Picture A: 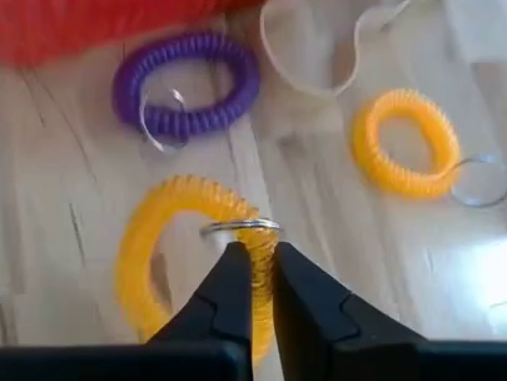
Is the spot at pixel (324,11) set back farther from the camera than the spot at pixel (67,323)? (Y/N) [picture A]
Y.
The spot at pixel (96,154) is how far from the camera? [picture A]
Its depth is about 14.0 cm.
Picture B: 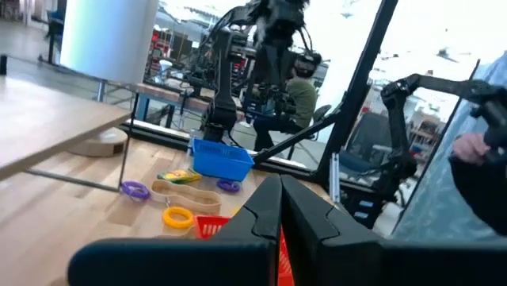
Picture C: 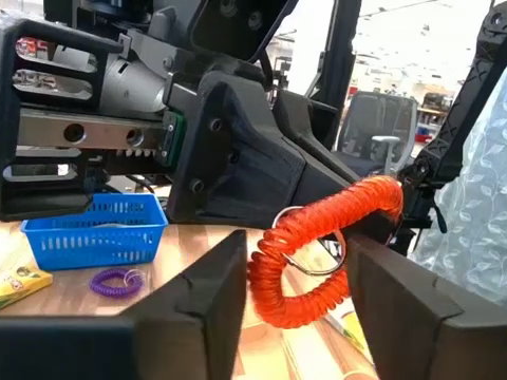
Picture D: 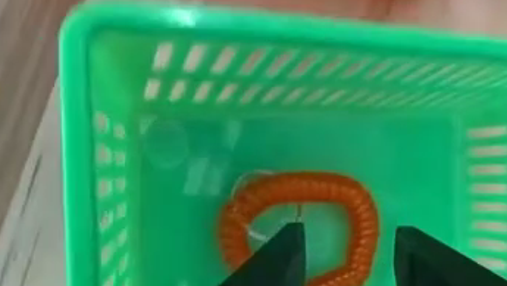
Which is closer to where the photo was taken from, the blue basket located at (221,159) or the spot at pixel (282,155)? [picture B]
The blue basket located at (221,159) is nearer.
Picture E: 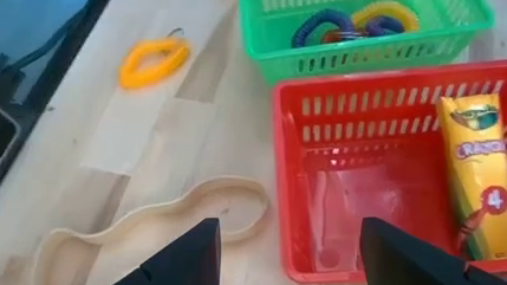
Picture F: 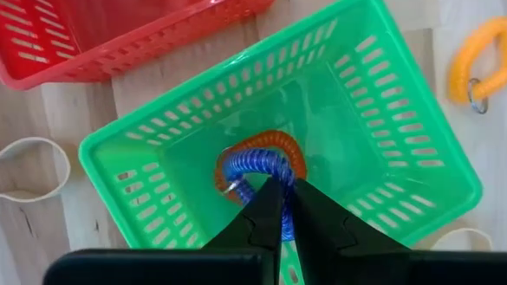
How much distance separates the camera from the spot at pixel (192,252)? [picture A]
The camera is 14.3 cm from the spot at pixel (192,252).
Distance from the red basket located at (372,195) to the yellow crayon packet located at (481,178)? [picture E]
Looks like 6.1 cm.
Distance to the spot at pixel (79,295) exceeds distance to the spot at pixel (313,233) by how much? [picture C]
26.3 cm more distance.
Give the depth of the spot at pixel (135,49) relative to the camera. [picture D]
10.3 cm, roughly.
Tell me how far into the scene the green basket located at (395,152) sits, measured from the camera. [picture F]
I'd estimate 16.3 cm.
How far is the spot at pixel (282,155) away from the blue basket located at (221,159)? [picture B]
Close to 26.3 cm.
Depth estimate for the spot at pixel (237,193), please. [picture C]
Estimated at 13.8 cm.
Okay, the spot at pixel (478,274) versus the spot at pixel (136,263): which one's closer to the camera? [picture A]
The spot at pixel (136,263) is nearer the lens.
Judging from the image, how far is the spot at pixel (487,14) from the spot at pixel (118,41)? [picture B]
That's roughly 402.0 cm.
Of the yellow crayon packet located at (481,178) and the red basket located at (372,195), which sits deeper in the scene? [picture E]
Looks like the red basket.
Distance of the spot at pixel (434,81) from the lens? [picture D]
Close to 14.2 cm.
